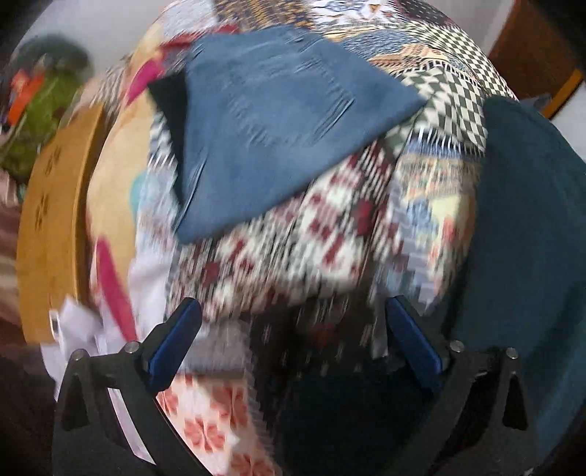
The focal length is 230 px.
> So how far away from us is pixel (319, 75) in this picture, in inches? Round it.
I'd estimate 8 in.
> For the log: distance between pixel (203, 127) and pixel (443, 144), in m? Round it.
Approximately 0.22 m.
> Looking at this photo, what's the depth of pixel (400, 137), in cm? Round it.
Estimated at 15 cm.
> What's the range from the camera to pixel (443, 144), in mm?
I'd estimate 145 mm.
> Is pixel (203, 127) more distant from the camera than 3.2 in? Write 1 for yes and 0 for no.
1
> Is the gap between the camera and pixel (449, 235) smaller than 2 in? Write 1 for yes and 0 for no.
0
